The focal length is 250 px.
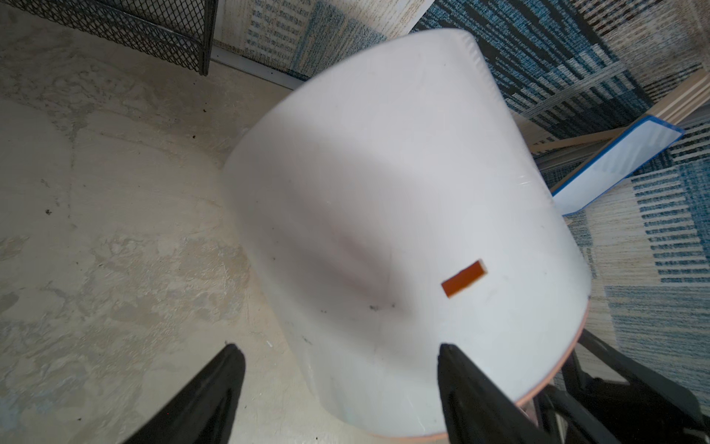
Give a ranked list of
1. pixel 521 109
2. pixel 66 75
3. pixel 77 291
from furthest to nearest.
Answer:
pixel 521 109 > pixel 66 75 > pixel 77 291

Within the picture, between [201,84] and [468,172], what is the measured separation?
33.1cm

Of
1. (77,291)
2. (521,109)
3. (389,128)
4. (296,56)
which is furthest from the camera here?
(521,109)

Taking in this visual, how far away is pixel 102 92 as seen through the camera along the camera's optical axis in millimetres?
258

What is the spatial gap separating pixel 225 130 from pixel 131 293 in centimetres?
19.3

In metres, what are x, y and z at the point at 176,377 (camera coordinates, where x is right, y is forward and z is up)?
(-0.160, 0.239, -0.146)

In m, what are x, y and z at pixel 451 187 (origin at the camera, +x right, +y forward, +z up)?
(0.051, 0.118, 0.013)

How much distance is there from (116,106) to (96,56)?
54 mm

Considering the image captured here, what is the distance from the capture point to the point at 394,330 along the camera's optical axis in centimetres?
12.1

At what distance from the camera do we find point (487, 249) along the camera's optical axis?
0.393ft

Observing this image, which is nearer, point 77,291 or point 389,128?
point 389,128

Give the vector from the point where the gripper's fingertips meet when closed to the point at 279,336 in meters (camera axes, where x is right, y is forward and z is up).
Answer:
(-0.075, 0.196, -0.083)

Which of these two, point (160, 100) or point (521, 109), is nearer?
point (160, 100)

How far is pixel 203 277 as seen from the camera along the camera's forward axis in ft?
0.88

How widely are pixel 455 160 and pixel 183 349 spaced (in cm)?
28.9

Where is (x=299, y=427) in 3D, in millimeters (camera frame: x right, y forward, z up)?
(-49, 282, -226)

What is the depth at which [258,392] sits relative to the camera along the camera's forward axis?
27.0 centimetres

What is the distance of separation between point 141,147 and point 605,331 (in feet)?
2.95

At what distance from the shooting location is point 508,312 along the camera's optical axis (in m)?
0.12

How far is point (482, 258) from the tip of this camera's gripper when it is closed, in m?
0.08

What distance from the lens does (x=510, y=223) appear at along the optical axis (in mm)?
124

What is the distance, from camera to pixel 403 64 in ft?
0.39

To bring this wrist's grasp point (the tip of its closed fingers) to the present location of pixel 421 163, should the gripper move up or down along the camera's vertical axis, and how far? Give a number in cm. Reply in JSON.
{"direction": "up", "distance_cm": 7.3}

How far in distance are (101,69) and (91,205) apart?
14.0cm

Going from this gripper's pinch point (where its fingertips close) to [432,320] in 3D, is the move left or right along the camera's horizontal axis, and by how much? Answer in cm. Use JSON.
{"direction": "right", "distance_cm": 4.2}

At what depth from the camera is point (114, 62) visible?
0.27m

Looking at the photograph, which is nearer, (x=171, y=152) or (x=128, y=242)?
(x=128, y=242)
